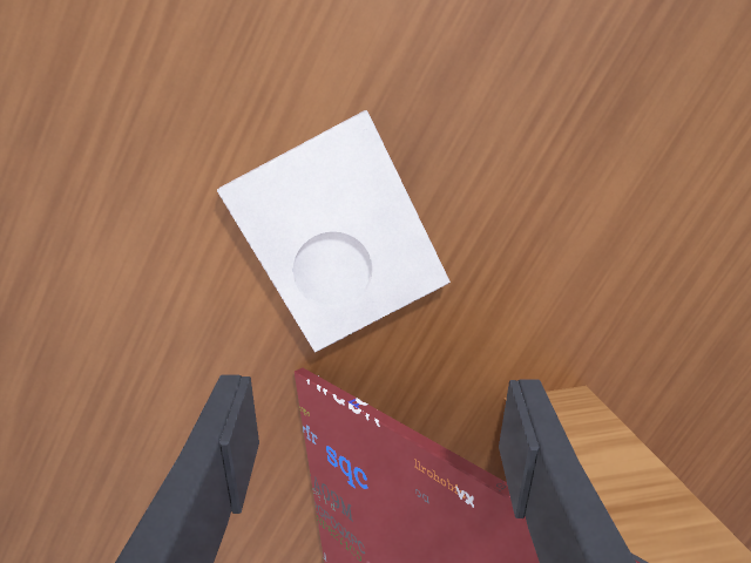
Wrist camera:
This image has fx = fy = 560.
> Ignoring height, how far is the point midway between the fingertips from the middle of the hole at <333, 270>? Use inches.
0.6
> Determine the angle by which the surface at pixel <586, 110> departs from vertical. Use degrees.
90
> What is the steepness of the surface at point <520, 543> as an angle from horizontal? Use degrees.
57
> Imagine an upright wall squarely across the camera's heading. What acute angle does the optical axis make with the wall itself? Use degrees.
19
